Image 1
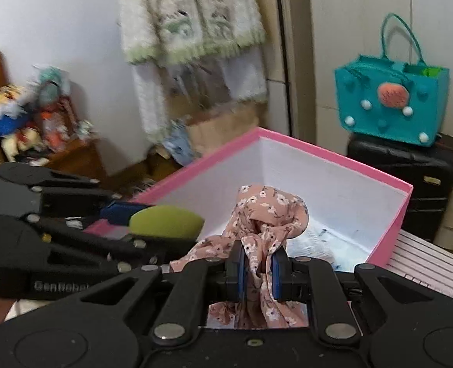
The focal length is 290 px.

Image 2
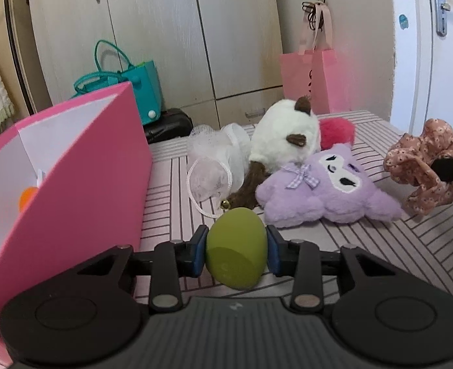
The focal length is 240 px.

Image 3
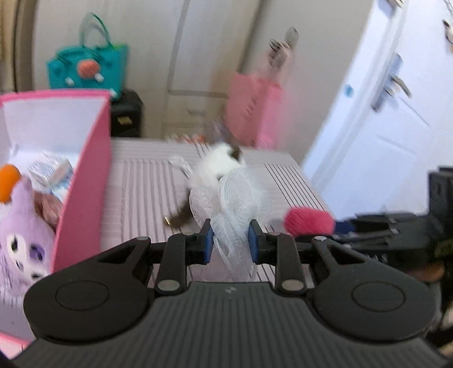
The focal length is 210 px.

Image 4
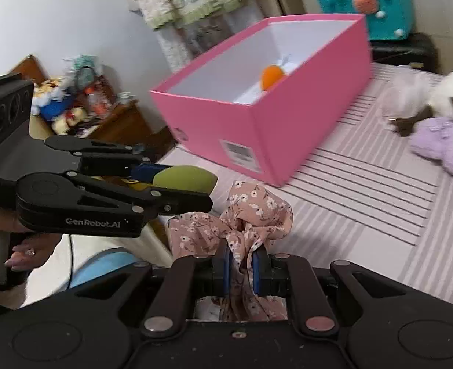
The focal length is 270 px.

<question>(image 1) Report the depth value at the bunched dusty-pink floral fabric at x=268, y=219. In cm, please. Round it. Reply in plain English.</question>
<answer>The camera is 15 centimeters from the bunched dusty-pink floral fabric at x=268, y=219.</answer>
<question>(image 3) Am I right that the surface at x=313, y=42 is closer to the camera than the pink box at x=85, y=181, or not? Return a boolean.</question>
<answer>false</answer>
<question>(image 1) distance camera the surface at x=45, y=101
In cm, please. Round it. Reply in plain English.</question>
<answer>The surface at x=45, y=101 sits about 116 centimeters away.</answer>
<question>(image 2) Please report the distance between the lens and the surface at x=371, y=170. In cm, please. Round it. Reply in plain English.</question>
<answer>Its depth is about 24 centimeters.</answer>
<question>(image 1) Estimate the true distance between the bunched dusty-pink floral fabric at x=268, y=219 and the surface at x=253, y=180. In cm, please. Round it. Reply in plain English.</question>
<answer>That's roughly 25 centimeters.</answer>
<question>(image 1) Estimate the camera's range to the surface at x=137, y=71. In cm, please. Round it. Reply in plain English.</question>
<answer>About 99 centimeters from the camera.</answer>
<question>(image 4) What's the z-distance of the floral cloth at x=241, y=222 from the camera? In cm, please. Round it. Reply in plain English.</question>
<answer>It's about 15 centimeters away.</answer>
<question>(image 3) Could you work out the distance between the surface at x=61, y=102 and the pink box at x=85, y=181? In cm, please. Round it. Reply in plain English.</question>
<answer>Around 17 centimeters.</answer>
